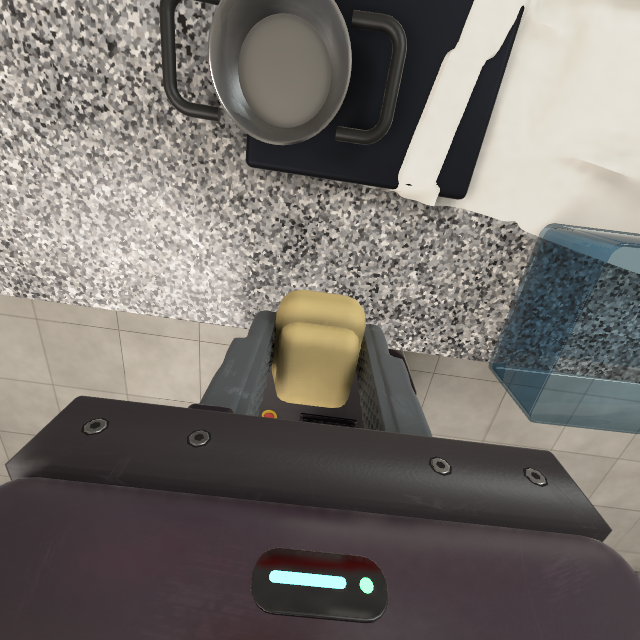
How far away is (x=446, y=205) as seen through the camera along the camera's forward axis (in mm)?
308

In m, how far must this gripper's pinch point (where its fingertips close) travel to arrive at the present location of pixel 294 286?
0.20

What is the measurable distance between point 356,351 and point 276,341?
0.04 meters

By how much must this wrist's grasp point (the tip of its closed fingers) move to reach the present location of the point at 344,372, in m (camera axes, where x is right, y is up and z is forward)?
(0.011, -0.014, -0.031)

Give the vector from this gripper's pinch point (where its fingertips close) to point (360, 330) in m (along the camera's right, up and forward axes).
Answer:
(0.018, 0.003, -0.022)

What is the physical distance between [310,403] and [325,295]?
47 mm

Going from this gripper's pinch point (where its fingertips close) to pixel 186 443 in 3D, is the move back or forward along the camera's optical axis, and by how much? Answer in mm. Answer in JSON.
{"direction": "back", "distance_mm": 98}

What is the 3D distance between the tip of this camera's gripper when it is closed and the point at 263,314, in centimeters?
2.9

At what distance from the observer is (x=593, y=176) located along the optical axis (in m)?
0.30

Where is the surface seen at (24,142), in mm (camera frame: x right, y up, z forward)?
(-270, 162, 302)

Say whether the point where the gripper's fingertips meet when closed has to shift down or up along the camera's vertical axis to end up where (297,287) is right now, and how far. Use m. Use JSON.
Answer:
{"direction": "up", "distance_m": 0.042}

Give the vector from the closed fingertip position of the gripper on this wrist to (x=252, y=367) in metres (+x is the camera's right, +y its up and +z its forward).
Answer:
(-0.022, -0.009, -0.049)

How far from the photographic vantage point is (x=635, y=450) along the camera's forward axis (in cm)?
140.6

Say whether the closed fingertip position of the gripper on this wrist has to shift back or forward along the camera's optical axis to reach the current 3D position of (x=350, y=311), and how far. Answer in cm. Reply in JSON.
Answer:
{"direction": "back", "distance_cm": 2.5}

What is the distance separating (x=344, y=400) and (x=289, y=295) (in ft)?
0.17

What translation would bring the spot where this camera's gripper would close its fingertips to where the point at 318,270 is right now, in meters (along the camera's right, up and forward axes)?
(0.000, 0.059, 0.182)

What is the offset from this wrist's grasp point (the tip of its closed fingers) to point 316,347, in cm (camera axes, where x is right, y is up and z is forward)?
(0.0, -0.3, -3.6)

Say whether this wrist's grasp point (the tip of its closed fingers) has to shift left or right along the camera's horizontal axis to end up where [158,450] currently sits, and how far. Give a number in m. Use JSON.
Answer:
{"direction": "left", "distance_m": 0.030}

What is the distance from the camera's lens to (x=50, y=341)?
4.135 ft

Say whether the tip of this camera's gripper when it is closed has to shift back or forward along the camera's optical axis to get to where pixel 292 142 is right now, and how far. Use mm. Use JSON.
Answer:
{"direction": "forward", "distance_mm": 86}
